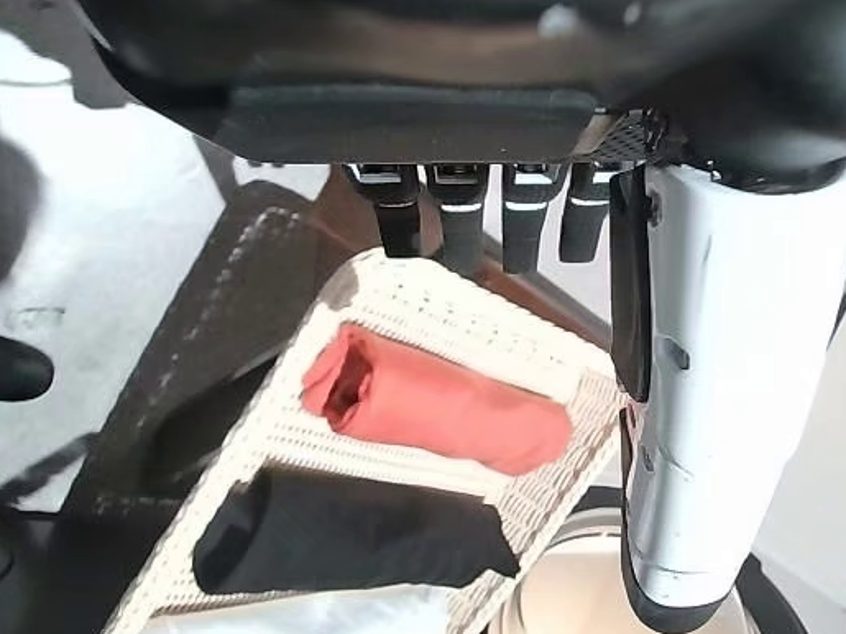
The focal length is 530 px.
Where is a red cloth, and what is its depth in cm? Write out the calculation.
Pixel: (436, 406)
Edge pixels: (421, 447), (453, 362)
Span in pixels = √((453 - 421)² + (447 - 362)²) = 91 px
True span ≈ 6.3 cm
Distance from the camera = focal length · true span / span in pixels = 530 · 6.3 / 91 = 36.7 cm
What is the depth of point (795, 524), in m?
1.625
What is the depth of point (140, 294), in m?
0.566
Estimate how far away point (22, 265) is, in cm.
50.3
